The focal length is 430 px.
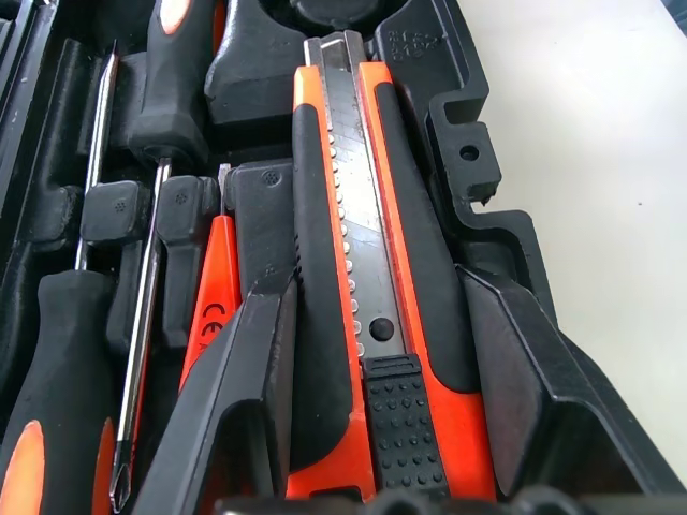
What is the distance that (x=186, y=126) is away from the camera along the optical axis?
129mm

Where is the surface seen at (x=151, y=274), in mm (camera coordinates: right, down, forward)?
(-51, 4, 114)

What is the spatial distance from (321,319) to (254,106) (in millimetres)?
82

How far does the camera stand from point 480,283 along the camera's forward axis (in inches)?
3.27

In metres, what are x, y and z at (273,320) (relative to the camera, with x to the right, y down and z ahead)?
(-0.012, 0.011, 0.073)

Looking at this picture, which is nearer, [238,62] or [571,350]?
[571,350]

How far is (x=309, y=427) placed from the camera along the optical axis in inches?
3.01

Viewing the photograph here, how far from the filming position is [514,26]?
6.44 inches

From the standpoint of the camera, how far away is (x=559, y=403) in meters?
0.056

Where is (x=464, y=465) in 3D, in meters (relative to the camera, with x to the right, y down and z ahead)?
(0.021, 0.036, 0.073)

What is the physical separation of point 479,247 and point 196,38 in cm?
11.9

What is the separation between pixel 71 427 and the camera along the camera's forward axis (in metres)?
0.097

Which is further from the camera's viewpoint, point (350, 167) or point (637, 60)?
point (637, 60)

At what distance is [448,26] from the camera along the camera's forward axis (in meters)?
0.130

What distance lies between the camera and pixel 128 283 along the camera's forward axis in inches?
4.47

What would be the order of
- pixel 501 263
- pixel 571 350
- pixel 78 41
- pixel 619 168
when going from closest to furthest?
pixel 571 350 < pixel 501 263 < pixel 619 168 < pixel 78 41

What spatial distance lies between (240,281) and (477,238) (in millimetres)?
60

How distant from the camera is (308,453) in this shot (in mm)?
75

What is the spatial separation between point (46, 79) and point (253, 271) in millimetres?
109

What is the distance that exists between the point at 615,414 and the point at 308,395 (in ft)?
0.161

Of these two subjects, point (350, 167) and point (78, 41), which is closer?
point (350, 167)

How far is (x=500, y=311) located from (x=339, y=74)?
0.260 ft

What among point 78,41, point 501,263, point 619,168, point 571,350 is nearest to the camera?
point 571,350
